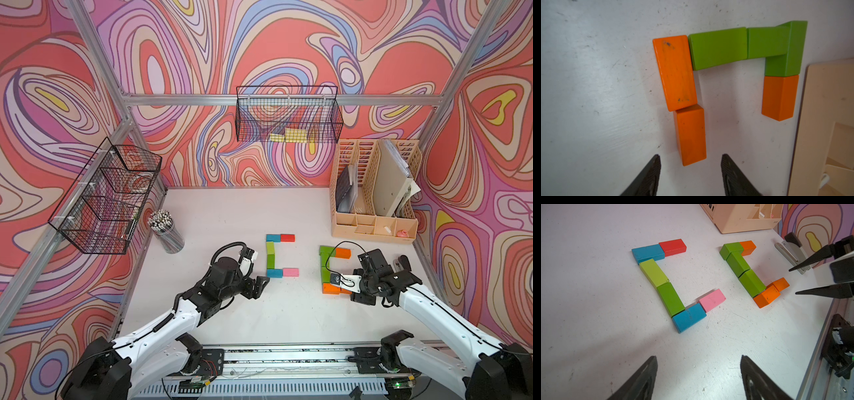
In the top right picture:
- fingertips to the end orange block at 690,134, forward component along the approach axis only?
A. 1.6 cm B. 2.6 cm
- B
